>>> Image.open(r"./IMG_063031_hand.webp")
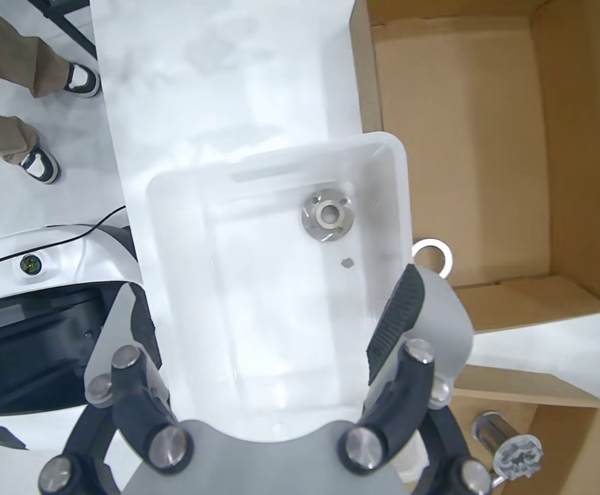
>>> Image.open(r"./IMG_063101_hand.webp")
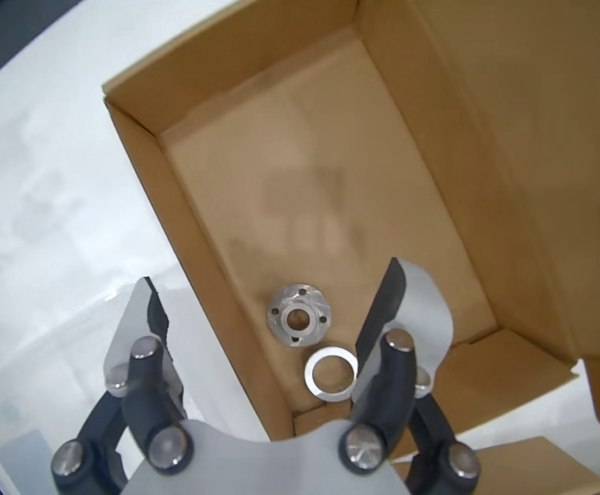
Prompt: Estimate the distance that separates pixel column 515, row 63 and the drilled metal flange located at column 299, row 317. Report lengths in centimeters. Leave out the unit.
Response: 20.7

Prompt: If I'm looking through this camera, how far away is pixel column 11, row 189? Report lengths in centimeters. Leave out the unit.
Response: 23.4

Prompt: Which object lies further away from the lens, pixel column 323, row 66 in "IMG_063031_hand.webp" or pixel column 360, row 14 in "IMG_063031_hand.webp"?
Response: pixel column 323, row 66 in "IMG_063031_hand.webp"

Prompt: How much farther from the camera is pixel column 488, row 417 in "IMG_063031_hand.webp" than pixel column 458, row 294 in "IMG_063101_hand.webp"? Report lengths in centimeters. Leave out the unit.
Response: 8.4

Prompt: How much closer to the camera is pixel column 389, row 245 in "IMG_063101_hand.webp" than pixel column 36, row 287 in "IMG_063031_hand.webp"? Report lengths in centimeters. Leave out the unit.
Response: 27.5

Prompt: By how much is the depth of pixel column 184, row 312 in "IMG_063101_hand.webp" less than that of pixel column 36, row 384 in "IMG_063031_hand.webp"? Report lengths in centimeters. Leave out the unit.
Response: 28.6

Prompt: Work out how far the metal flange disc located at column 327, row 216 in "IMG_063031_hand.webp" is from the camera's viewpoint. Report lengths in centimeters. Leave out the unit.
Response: 28.0

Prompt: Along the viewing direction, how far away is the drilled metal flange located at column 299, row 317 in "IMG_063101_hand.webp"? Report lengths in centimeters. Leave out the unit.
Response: 22.6

